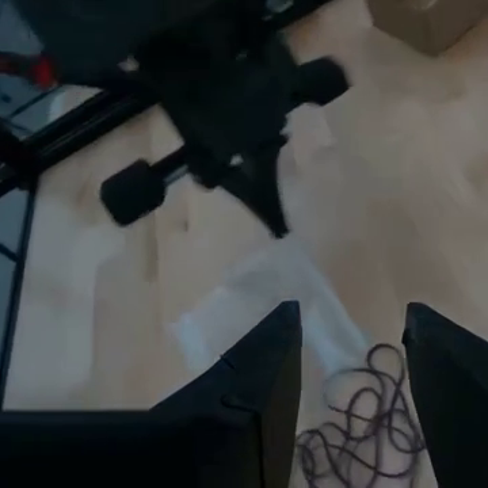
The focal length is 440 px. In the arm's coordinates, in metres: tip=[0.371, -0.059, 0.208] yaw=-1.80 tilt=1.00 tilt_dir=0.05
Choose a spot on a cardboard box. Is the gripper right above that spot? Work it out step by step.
Cardboard box: pixel (429, 22)
Where the gripper would land: (454, 447)
Error right in the image ≈ 0.046 m (measured parallel to the ground, though from here the point appears left of the landing spot)
Error up in the image ≈ 0.342 m
Image right, in the arm's axes = (cos(yaw), sin(yaw)) = (cos(-1.80), sin(-1.80)) = (-0.227, -0.974)
Image up, in the arm's axes = (-sin(yaw), cos(yaw)) = (0.974, -0.227)
Move = error right × image right + error up × image up = 0.046 × (-0.227, -0.974) + 0.342 × (0.974, -0.227) = (0.323, -0.122) m
New position = tip + move = (0.371, -0.059) + (0.323, -0.122) = (0.694, -0.181) m
Distance to move = √(0.323² + (-0.122)²) = 0.345 m
Lined up (within 0.02 m)? 0.345 ≥ 0.02, so no
